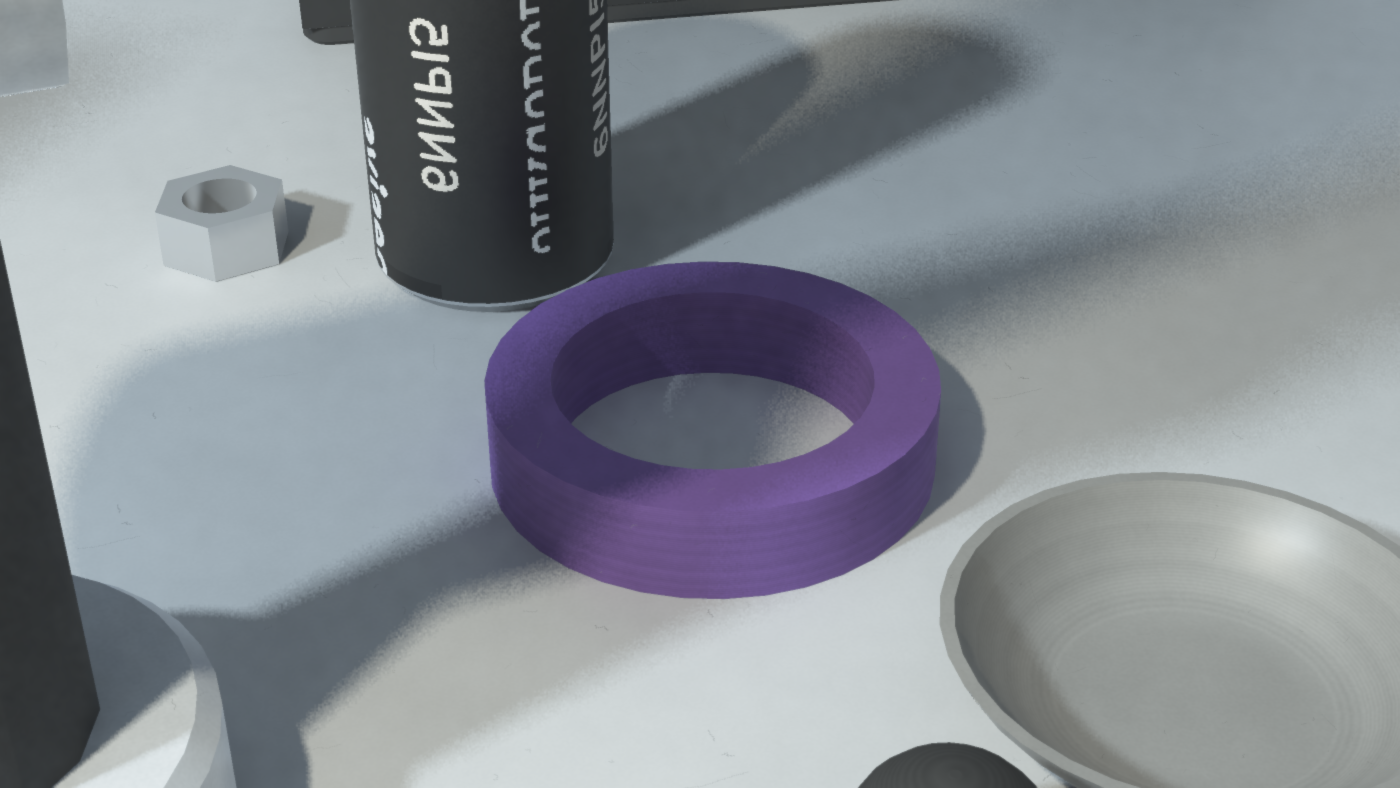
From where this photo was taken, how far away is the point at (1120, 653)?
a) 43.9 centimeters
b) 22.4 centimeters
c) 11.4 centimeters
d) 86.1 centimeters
a

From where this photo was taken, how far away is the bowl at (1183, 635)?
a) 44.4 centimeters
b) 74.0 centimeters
a

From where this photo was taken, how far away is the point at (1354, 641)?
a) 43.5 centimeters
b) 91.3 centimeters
a

